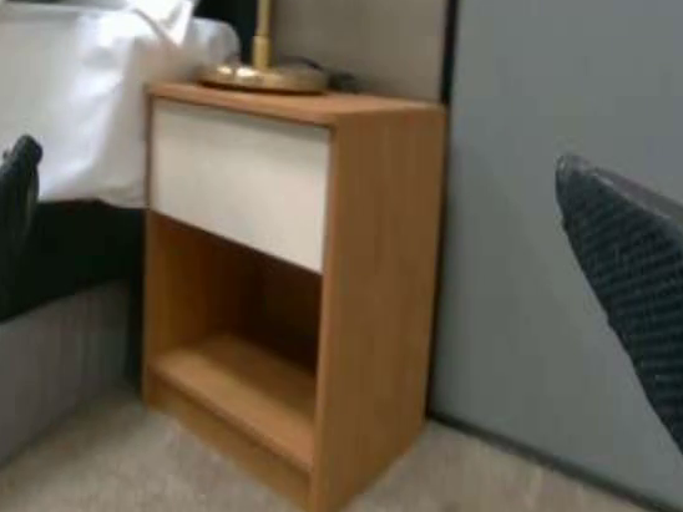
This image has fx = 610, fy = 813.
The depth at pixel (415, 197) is 90.4 cm.
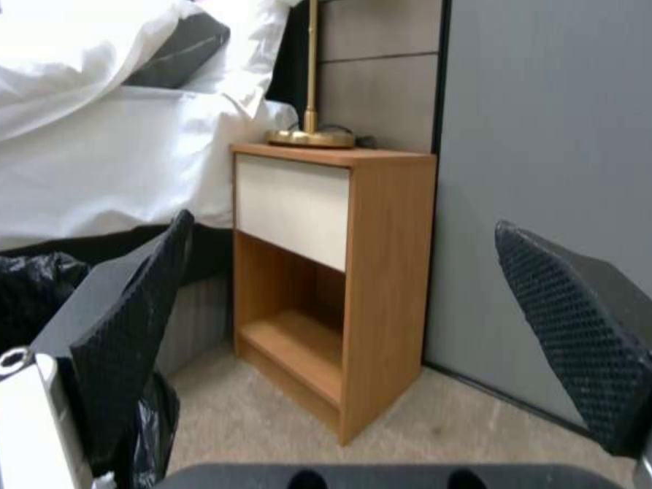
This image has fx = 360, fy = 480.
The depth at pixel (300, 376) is 75.8 cm.
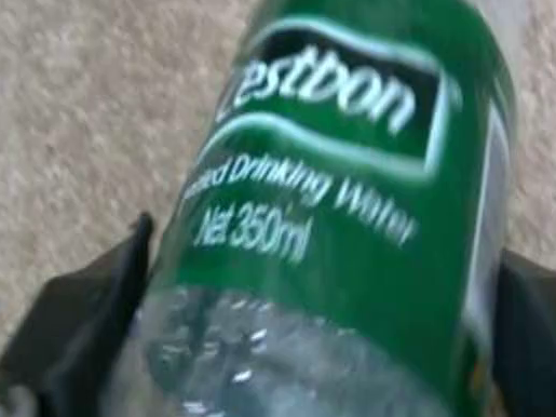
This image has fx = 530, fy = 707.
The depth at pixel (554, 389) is 8.9 cm.
